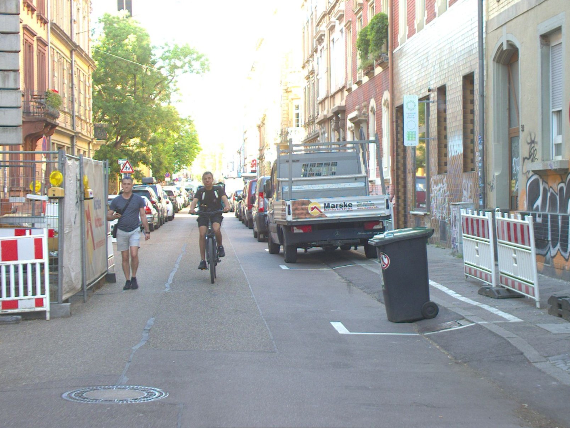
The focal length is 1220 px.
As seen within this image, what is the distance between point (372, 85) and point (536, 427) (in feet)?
115

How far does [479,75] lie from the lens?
82.7 ft

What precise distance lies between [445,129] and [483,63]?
457 cm

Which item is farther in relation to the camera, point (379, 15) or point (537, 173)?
point (379, 15)

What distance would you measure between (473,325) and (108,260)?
23.0 feet

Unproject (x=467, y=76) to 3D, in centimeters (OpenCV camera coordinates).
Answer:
(391, -293, 2620)

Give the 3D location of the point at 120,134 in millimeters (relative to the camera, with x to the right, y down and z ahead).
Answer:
(-10742, -5114, 79484)

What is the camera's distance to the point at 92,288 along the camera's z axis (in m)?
16.7

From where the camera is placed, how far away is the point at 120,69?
3143 inches

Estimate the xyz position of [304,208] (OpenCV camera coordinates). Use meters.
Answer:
(0.38, -0.10, 24.06)

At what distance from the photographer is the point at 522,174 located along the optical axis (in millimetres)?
22820

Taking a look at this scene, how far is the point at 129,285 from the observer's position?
19.4 m

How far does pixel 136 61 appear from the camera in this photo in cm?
7908

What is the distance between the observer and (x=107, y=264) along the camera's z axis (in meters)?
18.3

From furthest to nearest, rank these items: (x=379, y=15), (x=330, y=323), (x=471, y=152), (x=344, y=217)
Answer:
(x=379, y=15) → (x=471, y=152) → (x=344, y=217) → (x=330, y=323)

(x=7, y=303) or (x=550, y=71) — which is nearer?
(x=7, y=303)

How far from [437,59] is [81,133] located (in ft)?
101

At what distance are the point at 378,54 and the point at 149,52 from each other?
137 ft

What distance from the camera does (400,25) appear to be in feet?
118

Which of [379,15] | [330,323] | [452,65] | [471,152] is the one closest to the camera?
[330,323]

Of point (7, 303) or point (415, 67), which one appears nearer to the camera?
point (7, 303)

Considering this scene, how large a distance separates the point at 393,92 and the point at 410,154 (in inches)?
143

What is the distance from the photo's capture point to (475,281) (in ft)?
60.8
